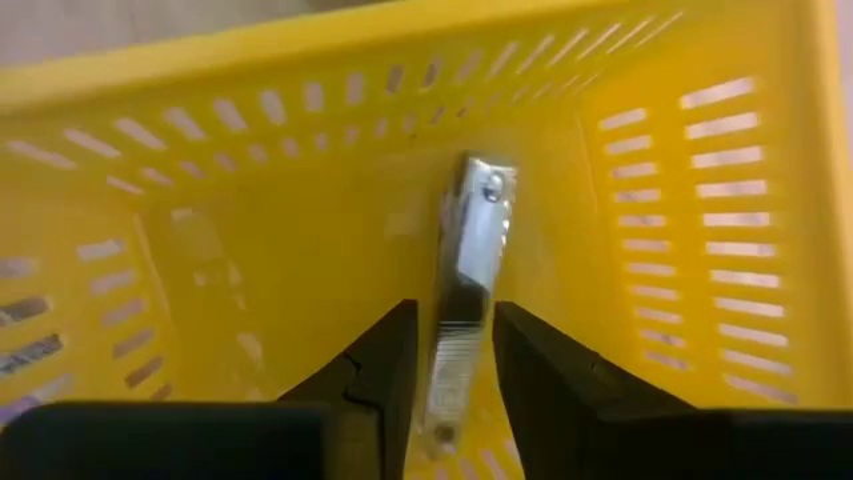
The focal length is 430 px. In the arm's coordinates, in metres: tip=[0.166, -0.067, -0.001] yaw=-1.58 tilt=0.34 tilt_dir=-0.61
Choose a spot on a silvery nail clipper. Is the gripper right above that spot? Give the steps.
Silvery nail clipper: pixel (465, 288)
Spot straight below the gripper: (464, 315)
Gap right in the image ≈ -0.001 m
Gap up in the image ≈ 0.008 m
Image right, in the arm's axes = (cos(yaw), sin(yaw)) = (cos(-1.58), sin(-1.58)) = (-0.009, -1.000)
Image up, in the arm's axes = (-sin(yaw), cos(yaw)) = (1.000, -0.009)
Move = gap right * image right + gap up * image up = -0.001 * (-0.009, -1.000) + 0.008 * (1.000, -0.009) = (0.008, 0.001) m
New position = tip + move = (0.166, -0.067) + (0.008, 0.001) = (0.174, -0.066) m
Distance to move = sqrt(0.008^2 + 0.001^2) = 0.008 m
Lined up (within 0.02 m)? 0.008 < 0.02, so yes
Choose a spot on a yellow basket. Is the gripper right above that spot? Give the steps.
Yellow basket: pixel (693, 200)
Spot straight below the gripper: (464, 315)
Gap right in the image ≈ 0.057 m
Gap up in the image ≈ 0.030 m
Image right, in the arm's axes = (cos(yaw), sin(yaw)) = (cos(-1.58), sin(-1.58)) = (-0.009, -1.000)
Image up, in the arm's axes = (-sin(yaw), cos(yaw)) = (1.000, -0.009)
Move = gap right * image right + gap up * image up = 0.057 * (-0.009, -1.000) + 0.030 * (1.000, -0.009) = (0.029, -0.057) m
New position = tip + move = (0.166, -0.067) + (0.029, -0.057) = (0.195, -0.124) m
Distance to move = sqrt(0.029^2 + (-0.057)^2) = 0.064 m
Lined up (within 0.02 m)? 0.064 >= 0.02, so no
